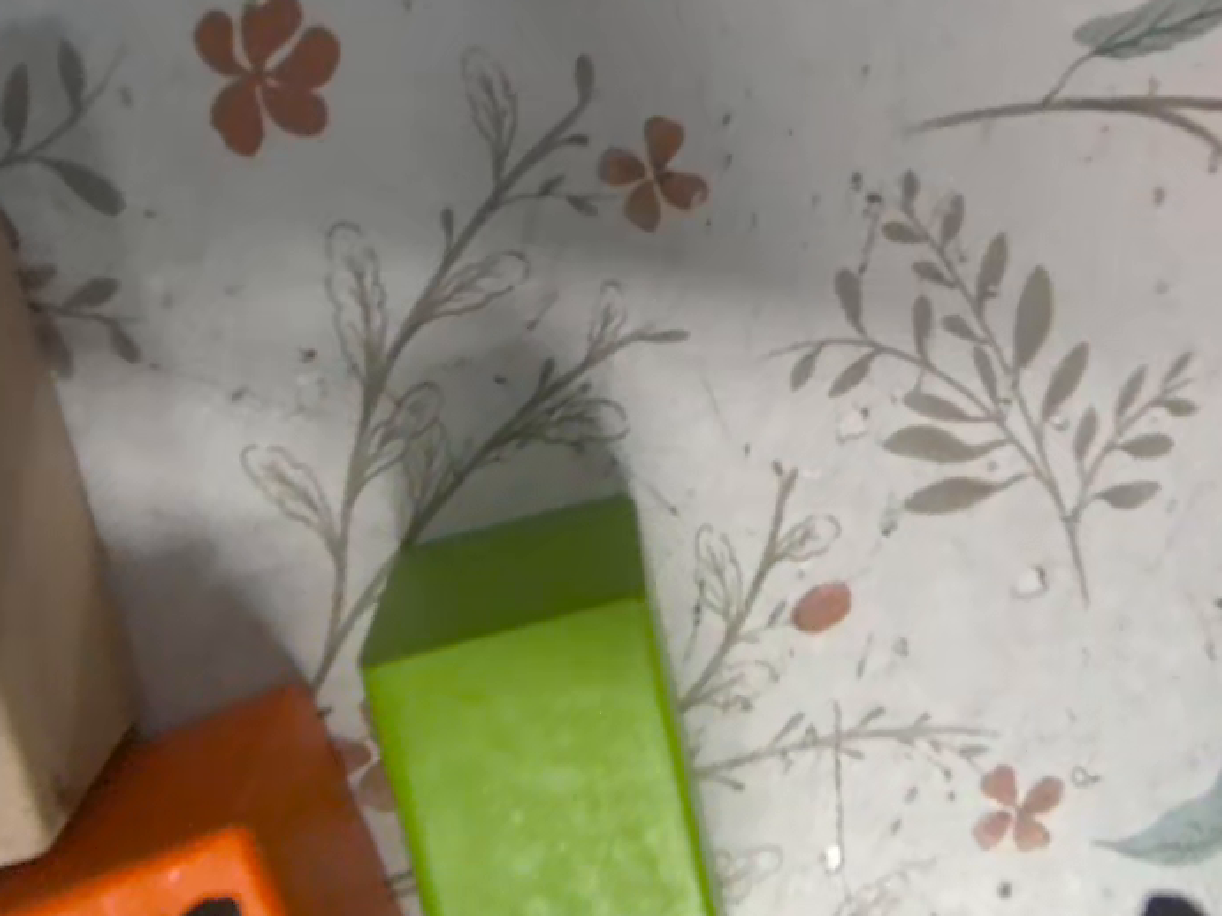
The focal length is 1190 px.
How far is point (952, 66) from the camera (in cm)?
14.3
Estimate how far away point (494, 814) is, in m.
0.120
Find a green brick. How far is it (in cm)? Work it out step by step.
Position in the image: (549, 839)
Endpoints: (416, 884), (698, 824)
Span in the image = √((698 - 416)² + (884 - 824)²) = 288 px
Real span ≈ 2.9 cm
Distance = focal length × real span / span in the image = 1190 × 2.9 / 288 = 12.0 cm
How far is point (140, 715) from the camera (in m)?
0.145
